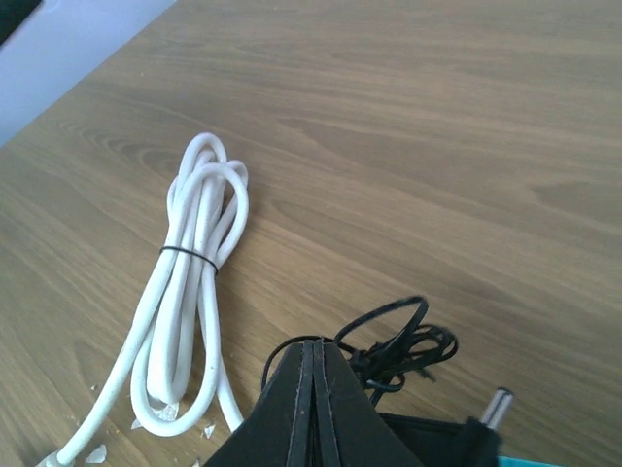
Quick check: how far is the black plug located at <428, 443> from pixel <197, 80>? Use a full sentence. The estimated distance from pixel <197, 80> to the black plug located at <428, 443> is 399 millimeters.
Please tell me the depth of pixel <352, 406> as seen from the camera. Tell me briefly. Looking through the camera, pixel <352, 406> is about 61 millimeters away.
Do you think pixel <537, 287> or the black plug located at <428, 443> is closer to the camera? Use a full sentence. Of pixel <537, 287> and the black plug located at <428, 443>, the shallower in depth is the black plug located at <428, 443>.
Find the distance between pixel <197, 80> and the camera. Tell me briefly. Looking through the camera, pixel <197, 80> is about 394 millimeters away.
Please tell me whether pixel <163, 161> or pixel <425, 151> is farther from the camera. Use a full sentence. Seen from the camera, of pixel <163, 161> and pixel <425, 151> the further one is pixel <163, 161>.
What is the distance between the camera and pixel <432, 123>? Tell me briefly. The range from the camera to pixel <432, 123> is 259 millimeters.
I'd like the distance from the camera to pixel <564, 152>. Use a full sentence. From where the picture was taken, pixel <564, 152> is about 216 millimeters away.
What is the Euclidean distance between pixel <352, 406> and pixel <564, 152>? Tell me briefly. Straight-line distance, pixel <352, 406> to pixel <564, 152>: 221 millimeters.
